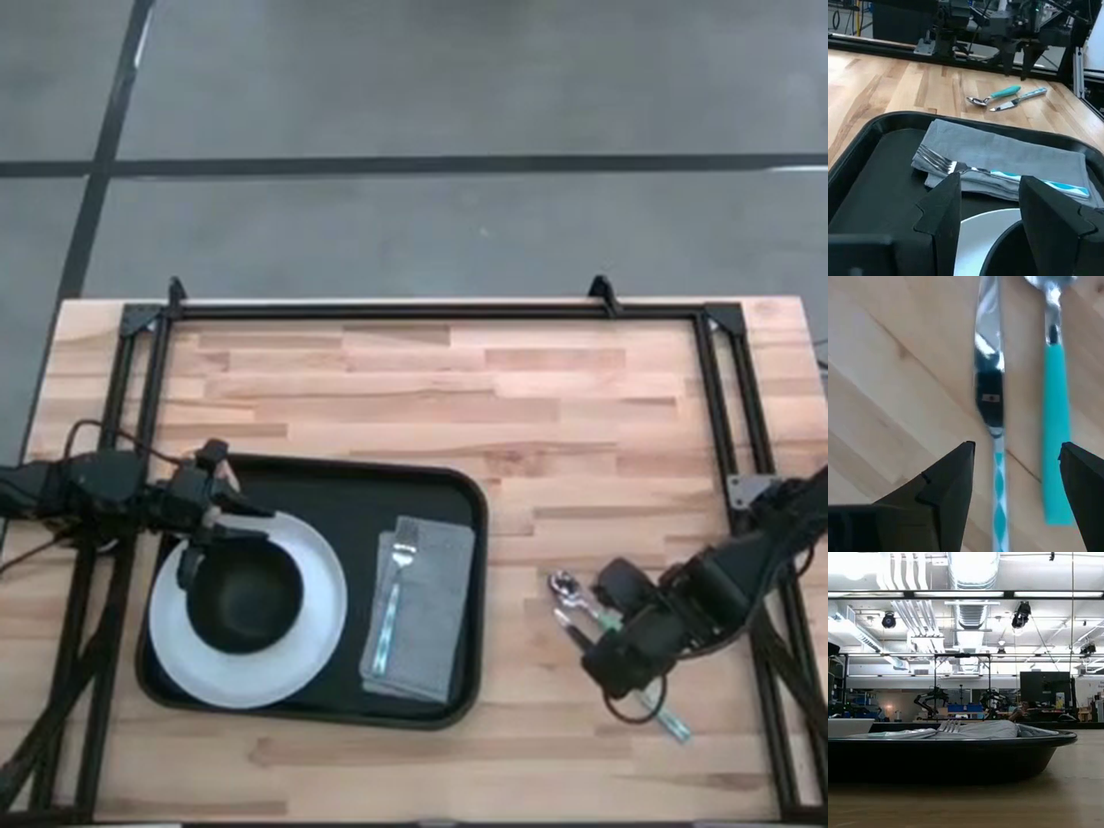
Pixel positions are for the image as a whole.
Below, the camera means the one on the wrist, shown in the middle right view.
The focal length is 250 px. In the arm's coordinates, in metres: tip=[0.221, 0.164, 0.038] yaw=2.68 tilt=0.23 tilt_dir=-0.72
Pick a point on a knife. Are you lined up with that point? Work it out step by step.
Knife: at (990, 391)
Spot straight below the gripper: (1031, 418)
Offset right in the image ~ -0.026 m
Offset up in the image ~ 0.016 m
Image right, in the arm's axes = (cos(yaw), sin(yaw)) = (cos(2.68), sin(2.68)) = (-0.895, 0.445)
Image up, in the arm's axes = (-sin(yaw), cos(yaw)) = (-0.445, -0.895)
Move = offset right * image right + offset up * image up = -0.026 * (-0.895, 0.445) + 0.016 * (-0.445, -0.895) = (0.016, -0.026) m
Target = tip + move = (0.221, 0.164) + (0.016, -0.026) = (0.237, 0.138) m
Distance to move = sqrt(0.016**2 + (-0.026)**2) = 0.031 m
Lined up (within 0.02 m)? 0.031 >= 0.02, so no
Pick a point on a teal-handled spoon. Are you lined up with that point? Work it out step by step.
Teal-handled spoon: at (1057, 430)
Spot straight below the gripper: (1031, 418)
Offset right in the image ~ 0.016 m
Offset up in the image ~ -0.005 m
Image right, in the arm's axes = (cos(yaw), sin(yaw)) = (cos(2.68), sin(2.68)) = (-0.895, 0.445)
Image up, in the arm's axes = (-sin(yaw), cos(yaw)) = (-0.445, -0.895)
Move = offset right * image right + offset up * image up = 0.016 * (-0.895, 0.445) + (-0.005) * (-0.445, -0.895) = (-0.012, 0.012) m
Target = tip + move = (0.221, 0.164) + (-0.012, 0.012) = (0.209, 0.176) m
Distance to move = sqrt((-0.012)**2 + 0.012**2) = 0.017 m
Lined up (within 0.02 m)? 0.017 < 0.02, so yes
